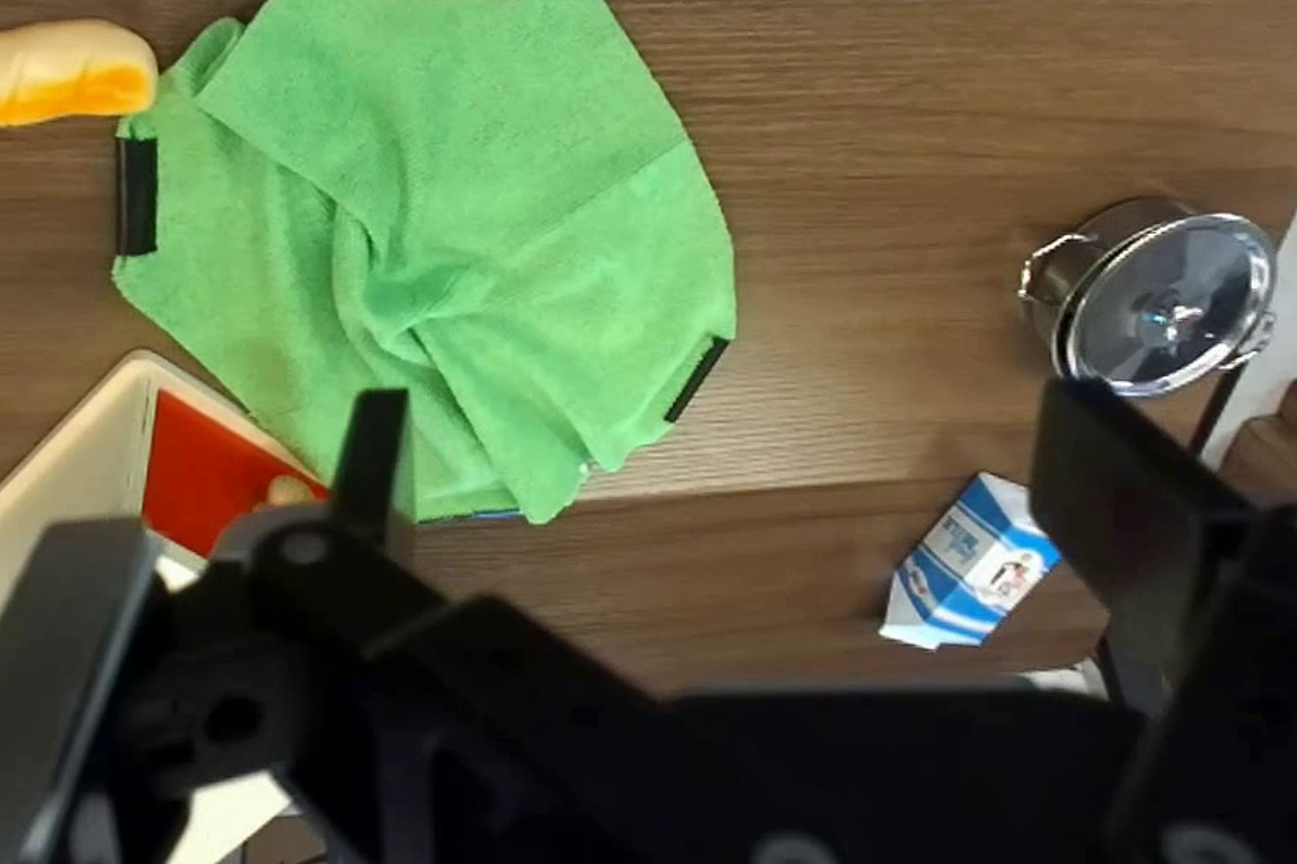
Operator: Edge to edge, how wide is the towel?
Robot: 22.3 centimetres
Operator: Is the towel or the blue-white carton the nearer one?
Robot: the towel
